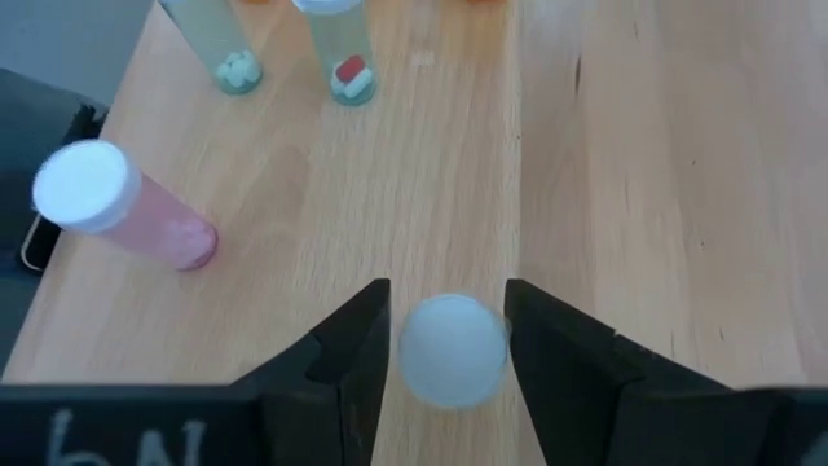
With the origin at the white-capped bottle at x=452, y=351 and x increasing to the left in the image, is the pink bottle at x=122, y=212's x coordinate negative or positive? positive
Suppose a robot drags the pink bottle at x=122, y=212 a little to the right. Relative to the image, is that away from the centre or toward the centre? toward the centre
